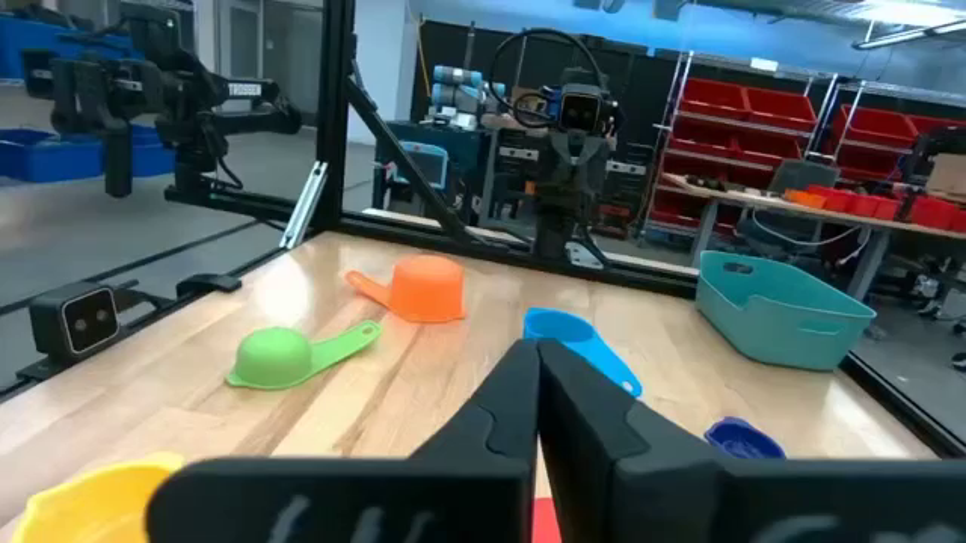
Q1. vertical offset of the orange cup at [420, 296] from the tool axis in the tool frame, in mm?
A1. 148 millimeters down

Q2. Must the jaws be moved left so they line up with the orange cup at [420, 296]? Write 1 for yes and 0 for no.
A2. 1

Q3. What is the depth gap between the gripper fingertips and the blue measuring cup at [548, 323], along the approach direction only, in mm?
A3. 331 millimeters

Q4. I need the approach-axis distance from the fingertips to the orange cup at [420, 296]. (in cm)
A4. 37.9 centimeters

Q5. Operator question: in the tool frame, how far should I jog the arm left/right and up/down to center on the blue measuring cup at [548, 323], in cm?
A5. 4.9 centimeters to the right and 15.6 centimeters down

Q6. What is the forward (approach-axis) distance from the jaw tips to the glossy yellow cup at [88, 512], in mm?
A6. 81 millimeters

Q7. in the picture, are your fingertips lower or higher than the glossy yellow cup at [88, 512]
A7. Higher

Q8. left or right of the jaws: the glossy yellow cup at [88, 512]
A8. Left

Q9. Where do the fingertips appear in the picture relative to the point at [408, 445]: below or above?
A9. Above

